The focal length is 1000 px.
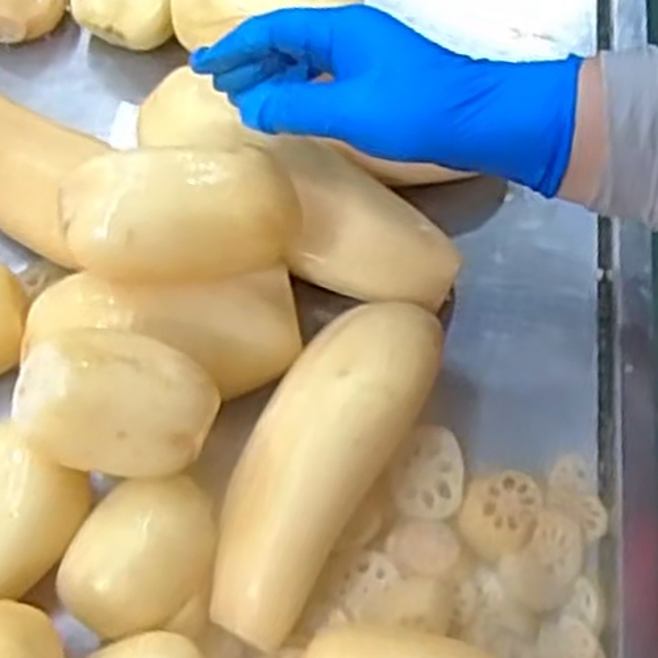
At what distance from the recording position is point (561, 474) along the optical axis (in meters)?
0.52

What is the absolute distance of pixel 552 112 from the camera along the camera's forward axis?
0.42m

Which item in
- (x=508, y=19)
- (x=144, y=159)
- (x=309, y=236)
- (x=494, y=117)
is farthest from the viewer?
(x=508, y=19)

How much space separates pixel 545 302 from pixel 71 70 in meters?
0.33

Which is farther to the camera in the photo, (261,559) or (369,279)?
(369,279)

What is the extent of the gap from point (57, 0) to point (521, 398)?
14.83 inches

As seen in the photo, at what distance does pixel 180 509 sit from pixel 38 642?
86 mm

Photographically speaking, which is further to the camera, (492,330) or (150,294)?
(492,330)

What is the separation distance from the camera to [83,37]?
0.62 m

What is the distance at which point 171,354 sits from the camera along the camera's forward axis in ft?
1.49

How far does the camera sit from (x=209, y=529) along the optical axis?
1.553ft

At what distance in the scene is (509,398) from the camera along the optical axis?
0.55m

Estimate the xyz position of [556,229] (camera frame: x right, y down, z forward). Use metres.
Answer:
(0.130, -0.057, 0.572)

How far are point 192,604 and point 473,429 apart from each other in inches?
6.82

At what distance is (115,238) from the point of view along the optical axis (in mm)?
471

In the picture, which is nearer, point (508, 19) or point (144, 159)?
point (144, 159)

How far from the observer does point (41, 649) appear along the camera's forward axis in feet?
1.35

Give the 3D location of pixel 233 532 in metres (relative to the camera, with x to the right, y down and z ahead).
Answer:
(-0.044, 0.094, 0.465)

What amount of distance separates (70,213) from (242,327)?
102 millimetres

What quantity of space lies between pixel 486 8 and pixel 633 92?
248mm

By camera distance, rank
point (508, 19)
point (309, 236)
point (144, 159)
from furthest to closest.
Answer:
point (508, 19), point (309, 236), point (144, 159)

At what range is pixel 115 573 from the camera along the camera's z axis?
1.481ft

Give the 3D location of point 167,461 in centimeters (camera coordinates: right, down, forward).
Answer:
(-7.3, 6.0, 45.3)
